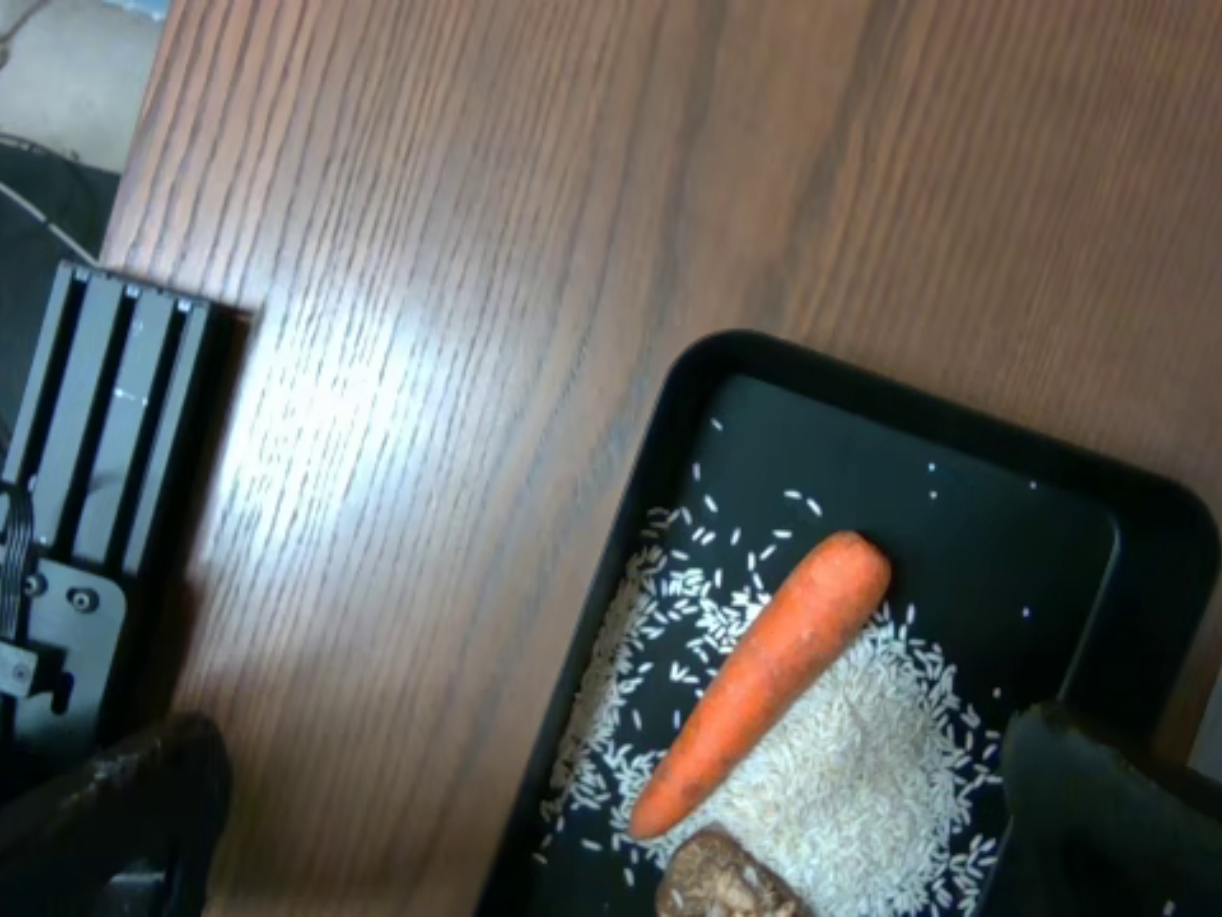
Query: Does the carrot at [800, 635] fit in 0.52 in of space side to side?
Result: No.
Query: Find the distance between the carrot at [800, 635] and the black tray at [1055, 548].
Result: I'd say 4.0 in.
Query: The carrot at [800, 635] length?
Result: I'd guess 5.3 in.
